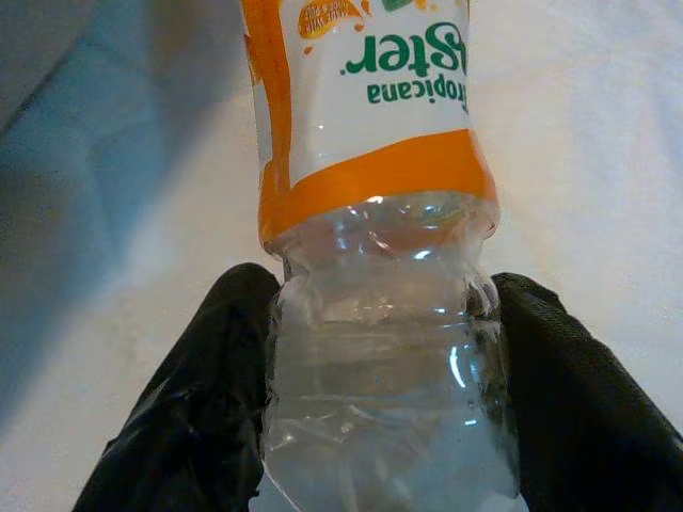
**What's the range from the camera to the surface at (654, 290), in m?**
From the lens, the surface at (654, 290) is about 0.121 m away.

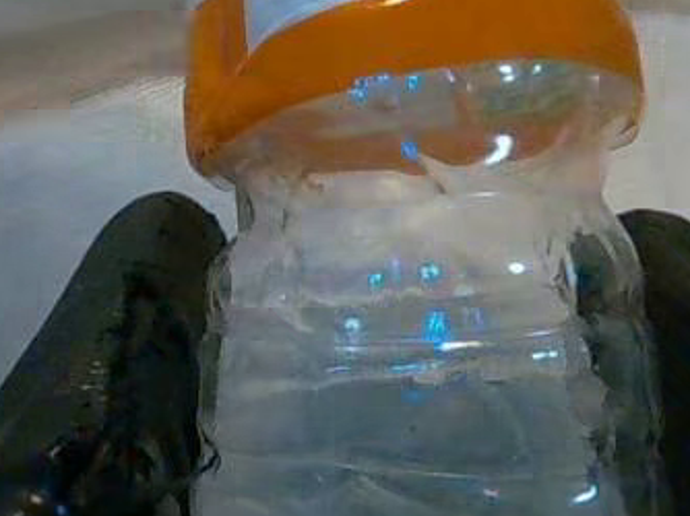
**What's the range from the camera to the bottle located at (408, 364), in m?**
From the lens, the bottle located at (408, 364) is about 0.075 m away.

